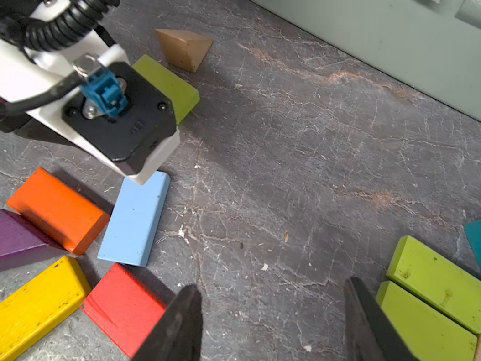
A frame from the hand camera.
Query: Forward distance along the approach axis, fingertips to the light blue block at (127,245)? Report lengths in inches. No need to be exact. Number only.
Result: 3
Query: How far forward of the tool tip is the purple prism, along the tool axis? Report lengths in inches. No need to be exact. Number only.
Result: 3
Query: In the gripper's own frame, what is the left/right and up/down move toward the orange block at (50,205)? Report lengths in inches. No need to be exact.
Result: left 6, down 2
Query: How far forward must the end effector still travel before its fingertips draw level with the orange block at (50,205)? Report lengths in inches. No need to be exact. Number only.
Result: 4
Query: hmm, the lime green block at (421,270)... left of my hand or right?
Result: right
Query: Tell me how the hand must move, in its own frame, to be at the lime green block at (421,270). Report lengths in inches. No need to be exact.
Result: right 4, down 3, forward 3
